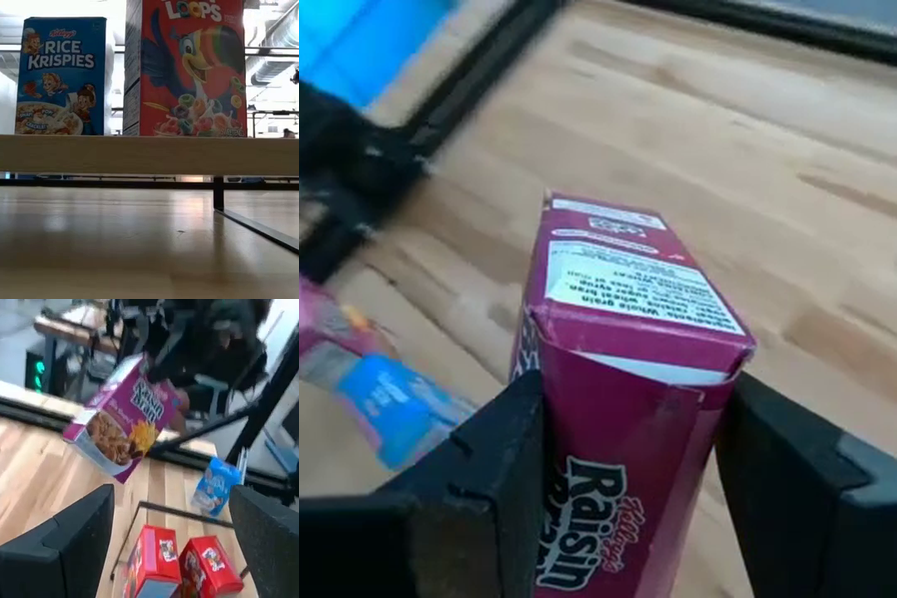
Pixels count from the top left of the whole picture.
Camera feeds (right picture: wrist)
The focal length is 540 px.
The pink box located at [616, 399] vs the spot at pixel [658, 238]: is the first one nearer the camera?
yes
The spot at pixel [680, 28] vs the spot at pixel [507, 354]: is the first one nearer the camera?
no
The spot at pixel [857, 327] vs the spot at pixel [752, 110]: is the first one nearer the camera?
yes
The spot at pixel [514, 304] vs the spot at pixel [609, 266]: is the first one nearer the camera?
no
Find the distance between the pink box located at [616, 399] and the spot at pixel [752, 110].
512mm
